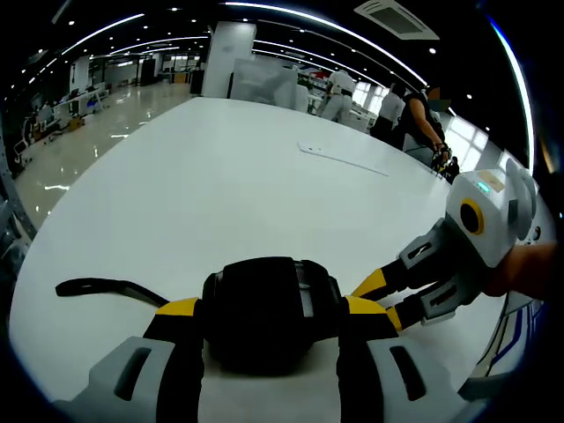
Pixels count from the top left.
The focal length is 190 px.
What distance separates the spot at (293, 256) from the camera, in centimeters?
About 20.5 centimeters from the camera.
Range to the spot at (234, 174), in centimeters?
I'd estimate 29.6 centimeters.
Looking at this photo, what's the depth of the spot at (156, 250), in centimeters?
16.1 centimeters or so.
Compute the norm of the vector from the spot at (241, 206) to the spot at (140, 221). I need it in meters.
Looks like 0.133 meters.
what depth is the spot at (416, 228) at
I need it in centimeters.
Approximately 32.8 centimeters.
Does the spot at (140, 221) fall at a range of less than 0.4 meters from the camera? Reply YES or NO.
YES
